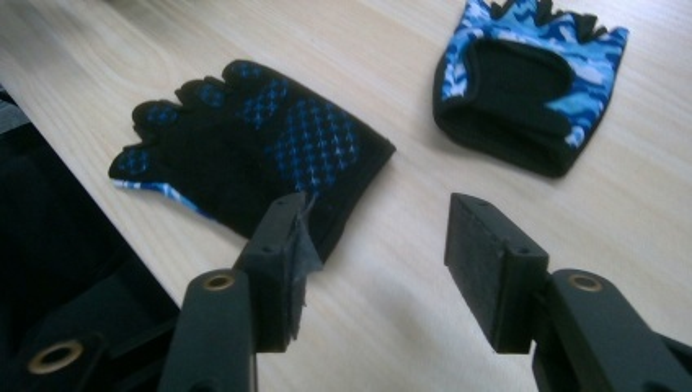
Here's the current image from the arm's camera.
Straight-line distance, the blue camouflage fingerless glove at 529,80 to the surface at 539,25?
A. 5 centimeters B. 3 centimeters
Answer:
A.
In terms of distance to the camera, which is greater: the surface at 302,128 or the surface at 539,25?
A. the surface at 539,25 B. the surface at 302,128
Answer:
A.
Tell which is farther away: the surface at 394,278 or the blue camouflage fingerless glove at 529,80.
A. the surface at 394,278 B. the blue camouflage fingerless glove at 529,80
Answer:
B.
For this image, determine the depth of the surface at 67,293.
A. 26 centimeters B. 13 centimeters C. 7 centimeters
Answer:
A.
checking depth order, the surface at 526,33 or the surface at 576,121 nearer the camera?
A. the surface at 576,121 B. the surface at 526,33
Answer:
A.
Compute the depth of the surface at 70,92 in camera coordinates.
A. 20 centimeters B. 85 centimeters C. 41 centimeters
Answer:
A.
